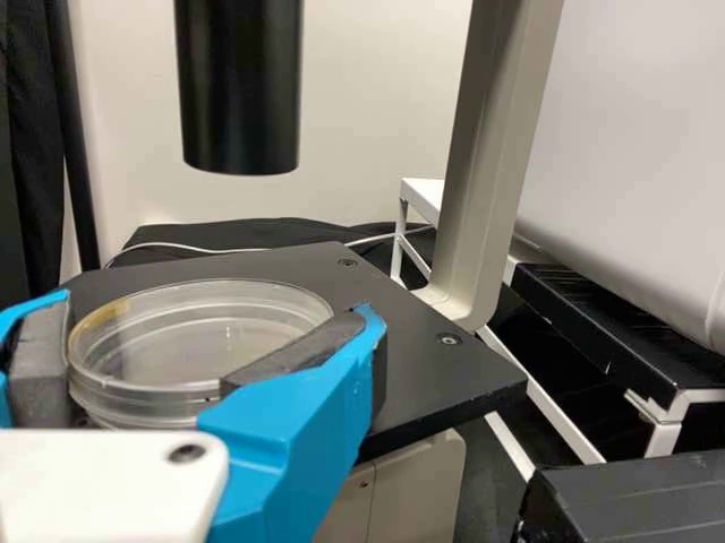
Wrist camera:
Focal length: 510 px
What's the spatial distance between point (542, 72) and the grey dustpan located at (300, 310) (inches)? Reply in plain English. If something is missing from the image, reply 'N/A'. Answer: N/A
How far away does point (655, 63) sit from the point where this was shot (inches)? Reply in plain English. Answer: About 12.7 in from the camera.
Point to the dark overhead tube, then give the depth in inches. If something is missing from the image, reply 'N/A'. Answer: (239, 92), 7.0 in
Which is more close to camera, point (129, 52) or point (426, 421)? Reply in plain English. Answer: Point (426, 421) sits closer.
